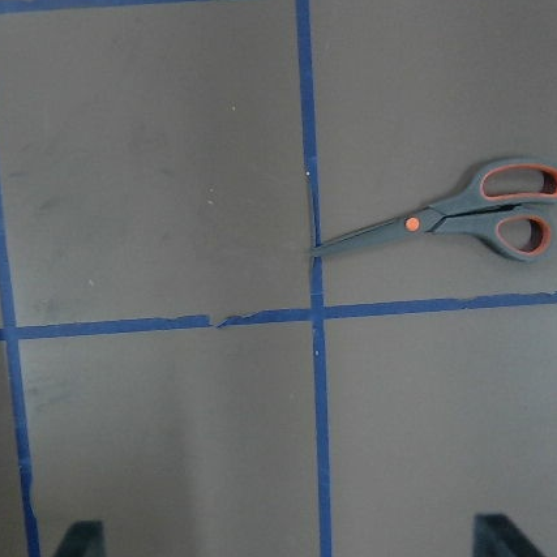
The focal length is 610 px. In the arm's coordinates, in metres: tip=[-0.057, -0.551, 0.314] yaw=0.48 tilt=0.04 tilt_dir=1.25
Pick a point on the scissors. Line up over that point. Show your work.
Scissors: at (479, 211)
Where the gripper would land: (247, 354)
Offset right in the image ~ 0.180 m
Offset up in the image ~ 0.106 m
Image right, in the arm's axes = (cos(yaw), sin(yaw)) = (cos(0.48), sin(0.48)) = (0.887, 0.462)
Image up, in the arm's axes = (-sin(yaw), cos(yaw)) = (-0.462, 0.887)
Move = offset right * image right + offset up * image up = 0.180 * (0.887, 0.462) + 0.106 * (-0.462, 0.887) = (0.111, 0.177) m
Target = tip + move = (-0.057, -0.551) + (0.111, 0.177) = (0.054, -0.374) m
Distance to move = sqrt(0.111**2 + 0.177**2) = 0.209 m
Lined up before moving (within 0.02 m)? 0.209 >= 0.02, so no
